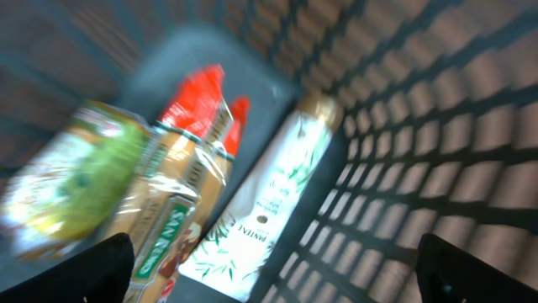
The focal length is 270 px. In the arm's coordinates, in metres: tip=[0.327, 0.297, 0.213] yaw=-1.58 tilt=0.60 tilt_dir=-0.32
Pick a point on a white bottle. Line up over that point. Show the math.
White bottle: at (224, 263)
Where the gripper would land: (232, 206)
Offset right in the image ≈ -0.006 m
Offset up in the image ≈ -0.053 m
Image right, in the arm's axes = (cos(yaw), sin(yaw)) = (cos(-1.58), sin(-1.58)) = (-0.009, -1.000)
Image up, in the arm's axes = (-sin(yaw), cos(yaw)) = (1.000, -0.009)
Move = offset right * image right + offset up * image up = -0.006 * (-0.009, -1.000) + (-0.053) * (1.000, -0.009) = (-0.053, 0.006) m
New position = tip + move = (0.327, 0.297) + (-0.053, 0.006) = (0.274, 0.303) m
Distance to move = sqrt((-0.053)^2 + 0.006^2) = 0.053 m
Lined up to begin with (within 0.02 m)? 0.053 >= 0.02, so no
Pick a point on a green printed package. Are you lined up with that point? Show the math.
Green printed package: at (65, 189)
Where the gripper would land: (232, 206)
Offset right in the image ≈ -0.128 m
Offset up in the image ≈ 0.016 m
Image right, in the arm's axes = (cos(yaw), sin(yaw)) = (cos(-1.58), sin(-1.58)) = (-0.009, -1.000)
Image up, in the arm's axes = (-sin(yaw), cos(yaw)) = (1.000, -0.009)
Move = offset right * image right + offset up * image up = -0.128 * (-0.009, -1.000) + 0.016 * (1.000, -0.009) = (0.017, 0.128) m
New position = tip + move = (0.327, 0.297) + (0.017, 0.128) = (0.344, 0.425) m
Distance to move = sqrt(0.017^2 + 0.128^2) = 0.129 m
Lined up (within 0.02 m)? 0.129 >= 0.02, so no
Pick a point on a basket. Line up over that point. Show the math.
Basket: at (424, 63)
Where the gripper would land: (232, 206)
Offset right in the image ≈ 0.117 m
Offset up in the image ≈ 0.103 m
Image right, in the arm's axes = (cos(yaw), sin(yaw)) = (cos(-1.58), sin(-1.58)) = (-0.009, -1.000)
Image up, in the arm's axes = (-sin(yaw), cos(yaw)) = (1.000, -0.009)
Move = offset right * image right + offset up * image up = 0.117 * (-0.009, -1.000) + 0.103 * (1.000, -0.009) = (0.102, -0.118) m
New position = tip + move = (0.327, 0.297) + (0.102, -0.118) = (0.429, 0.179) m
Distance to move = sqrt(0.102^2 + (-0.118)^2) = 0.156 m
Lined up to begin with (within 0.02 m)? 0.156 >= 0.02, so no
